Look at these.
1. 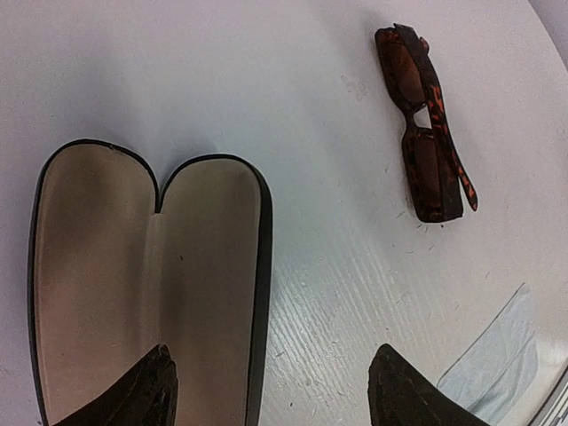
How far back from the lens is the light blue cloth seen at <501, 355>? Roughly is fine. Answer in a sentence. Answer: Relative to the camera, the light blue cloth seen at <501, 355> sits at a depth of 0.20 meters.
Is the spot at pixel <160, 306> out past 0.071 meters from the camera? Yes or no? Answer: yes
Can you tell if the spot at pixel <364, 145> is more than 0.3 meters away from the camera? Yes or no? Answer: no
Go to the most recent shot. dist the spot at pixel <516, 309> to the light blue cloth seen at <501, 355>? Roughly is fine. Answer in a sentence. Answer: The spot at pixel <516, 309> and the light blue cloth seen at <501, 355> are 0.05 meters apart.
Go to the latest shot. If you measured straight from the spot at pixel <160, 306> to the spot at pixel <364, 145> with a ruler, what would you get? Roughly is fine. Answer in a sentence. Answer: Measured in 3D, the distance from the spot at pixel <160, 306> to the spot at pixel <364, 145> is 0.15 meters.
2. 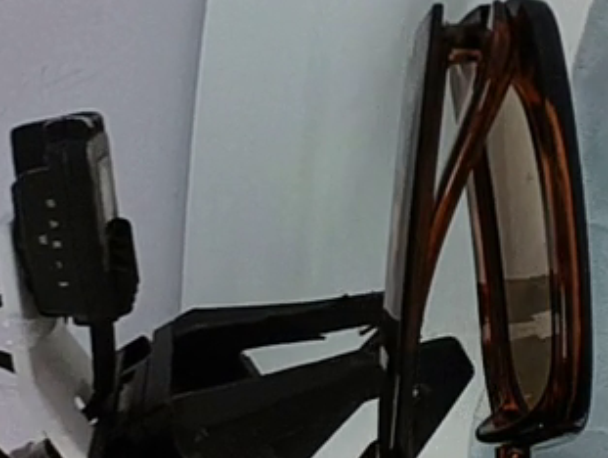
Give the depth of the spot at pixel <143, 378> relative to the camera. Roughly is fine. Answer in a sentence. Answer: The camera sees the spot at pixel <143, 378> at a depth of 0.19 meters.
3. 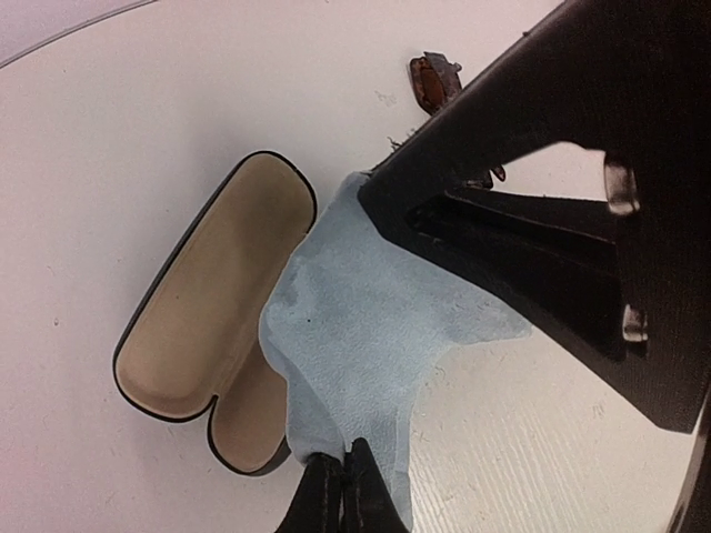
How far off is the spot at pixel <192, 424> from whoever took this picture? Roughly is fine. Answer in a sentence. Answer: The distance from the camera to the spot at pixel <192, 424> comes out to 0.19 meters.
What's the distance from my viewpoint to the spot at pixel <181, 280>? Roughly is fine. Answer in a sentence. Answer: From where the picture was taken, the spot at pixel <181, 280> is about 0.19 meters away.
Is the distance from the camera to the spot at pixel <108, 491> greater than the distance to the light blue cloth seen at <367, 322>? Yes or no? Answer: yes
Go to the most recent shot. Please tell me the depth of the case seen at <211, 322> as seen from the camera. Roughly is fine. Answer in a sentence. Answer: In camera coordinates, the case seen at <211, 322> has a depth of 0.20 meters.
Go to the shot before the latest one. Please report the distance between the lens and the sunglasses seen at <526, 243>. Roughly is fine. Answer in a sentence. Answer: The camera sees the sunglasses seen at <526, 243> at a depth of 0.10 meters.
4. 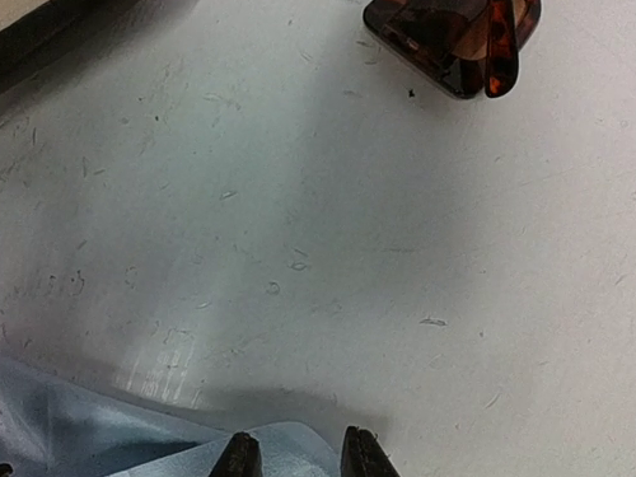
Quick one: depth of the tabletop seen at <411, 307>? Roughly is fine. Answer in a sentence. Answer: The distance from the camera to the tabletop seen at <411, 307> is 0.12 meters.
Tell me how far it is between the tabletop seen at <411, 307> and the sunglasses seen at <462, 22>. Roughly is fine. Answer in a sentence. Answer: As the crow flies, the tabletop seen at <411, 307> to the sunglasses seen at <462, 22> is 0.08 meters.
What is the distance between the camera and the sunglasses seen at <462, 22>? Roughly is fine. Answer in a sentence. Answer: From the lens, the sunglasses seen at <462, 22> are about 0.11 meters away.
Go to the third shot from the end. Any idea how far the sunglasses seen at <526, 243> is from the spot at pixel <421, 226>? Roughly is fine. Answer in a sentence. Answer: Measured point to point, the sunglasses seen at <526, 243> and the spot at pixel <421, 226> are 0.02 meters apart.
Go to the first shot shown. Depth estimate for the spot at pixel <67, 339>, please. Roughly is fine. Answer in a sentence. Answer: The spot at pixel <67, 339> lies at roughly 0.10 meters from the camera.
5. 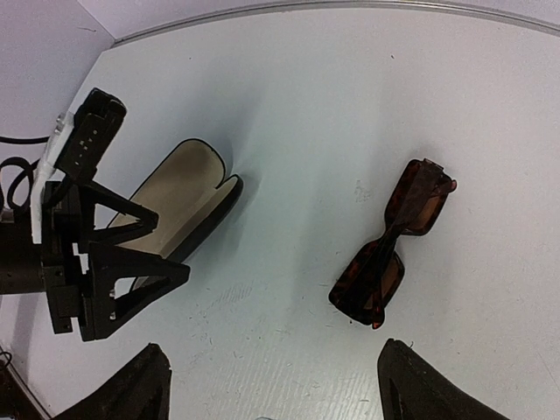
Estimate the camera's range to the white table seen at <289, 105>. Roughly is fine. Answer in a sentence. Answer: The distance from the camera to the white table seen at <289, 105> is 0.32 meters.
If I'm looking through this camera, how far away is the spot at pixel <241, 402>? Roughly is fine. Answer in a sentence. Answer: Along the camera's viewing axis, the spot at pixel <241, 402> is 0.24 meters out.
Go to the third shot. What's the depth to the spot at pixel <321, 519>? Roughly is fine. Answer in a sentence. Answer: The spot at pixel <321, 519> sits 0.06 meters from the camera.
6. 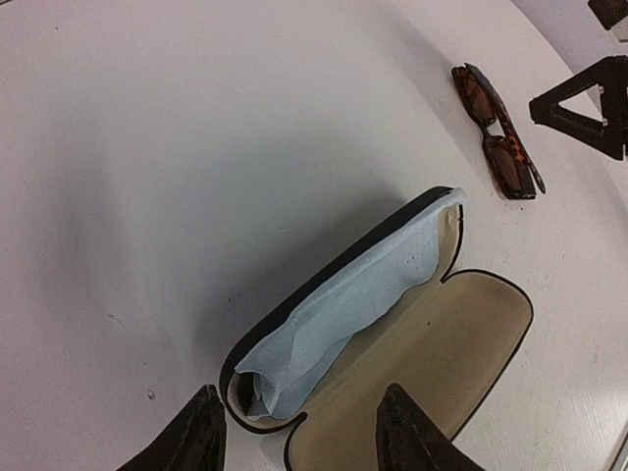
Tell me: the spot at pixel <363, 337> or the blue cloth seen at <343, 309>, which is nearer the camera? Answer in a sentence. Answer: Out of the spot at pixel <363, 337> and the blue cloth seen at <343, 309>, closest to the camera is the blue cloth seen at <343, 309>.
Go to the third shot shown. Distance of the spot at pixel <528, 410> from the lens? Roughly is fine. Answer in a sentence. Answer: From where the picture was taken, the spot at pixel <528, 410> is about 0.21 meters away.
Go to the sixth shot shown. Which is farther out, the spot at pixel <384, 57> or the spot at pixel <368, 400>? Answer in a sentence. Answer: Checking the spot at pixel <384, 57> against the spot at pixel <368, 400>, the farther from the camera turns out to be the spot at pixel <384, 57>.
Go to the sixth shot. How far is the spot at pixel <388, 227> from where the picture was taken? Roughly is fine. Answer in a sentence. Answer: From the lens, the spot at pixel <388, 227> is about 0.14 meters away.
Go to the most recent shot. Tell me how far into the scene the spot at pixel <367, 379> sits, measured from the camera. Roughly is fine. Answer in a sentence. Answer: The spot at pixel <367, 379> has a depth from the camera of 0.16 meters.
